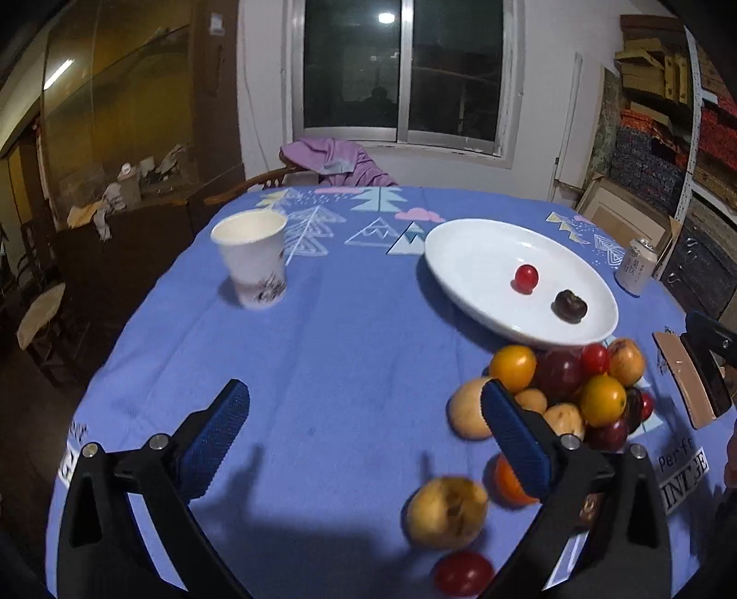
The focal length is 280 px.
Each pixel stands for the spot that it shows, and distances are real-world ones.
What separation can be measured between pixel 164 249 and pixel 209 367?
3.141 ft

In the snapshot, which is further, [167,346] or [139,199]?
[139,199]

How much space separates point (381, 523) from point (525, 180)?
1652 millimetres

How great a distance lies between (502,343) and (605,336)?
113 millimetres

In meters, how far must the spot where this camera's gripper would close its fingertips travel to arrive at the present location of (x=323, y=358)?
0.108

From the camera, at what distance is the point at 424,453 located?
16.9 centimetres

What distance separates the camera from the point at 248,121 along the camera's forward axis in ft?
3.582

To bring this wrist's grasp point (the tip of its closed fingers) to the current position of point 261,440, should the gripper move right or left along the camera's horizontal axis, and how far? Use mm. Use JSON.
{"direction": "left", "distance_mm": 71}

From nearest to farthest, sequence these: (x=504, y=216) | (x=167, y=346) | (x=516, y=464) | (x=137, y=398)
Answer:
(x=516, y=464) < (x=137, y=398) < (x=167, y=346) < (x=504, y=216)

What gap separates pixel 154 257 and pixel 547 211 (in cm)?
132.3

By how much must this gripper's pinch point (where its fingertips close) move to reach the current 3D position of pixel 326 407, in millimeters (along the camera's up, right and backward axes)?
(-41, -27, -65)

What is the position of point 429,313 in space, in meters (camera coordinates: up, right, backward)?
(-0.009, 0.065, -0.279)

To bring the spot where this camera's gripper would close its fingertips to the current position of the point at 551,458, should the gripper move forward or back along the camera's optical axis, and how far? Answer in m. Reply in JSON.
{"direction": "back", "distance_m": 0.073}

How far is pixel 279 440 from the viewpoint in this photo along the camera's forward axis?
0.563ft

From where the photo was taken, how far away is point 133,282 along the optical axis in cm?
95.5

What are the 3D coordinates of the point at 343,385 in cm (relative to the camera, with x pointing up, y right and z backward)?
(-6.3, -1.6, -21.2)

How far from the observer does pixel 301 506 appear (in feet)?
0.449

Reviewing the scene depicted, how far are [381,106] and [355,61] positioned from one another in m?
0.295

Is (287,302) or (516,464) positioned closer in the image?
(516,464)

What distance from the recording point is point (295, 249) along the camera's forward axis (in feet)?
1.222

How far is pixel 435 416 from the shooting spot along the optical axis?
0.191m

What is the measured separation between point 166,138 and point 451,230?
3.879 ft

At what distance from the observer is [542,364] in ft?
0.597

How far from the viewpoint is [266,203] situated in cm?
49.7

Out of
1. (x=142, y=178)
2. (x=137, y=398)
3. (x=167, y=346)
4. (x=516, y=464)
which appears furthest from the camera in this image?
(x=142, y=178)

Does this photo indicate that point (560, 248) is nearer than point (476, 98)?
Yes

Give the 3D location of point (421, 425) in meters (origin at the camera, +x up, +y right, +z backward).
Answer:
(-0.086, 0.041, -0.187)
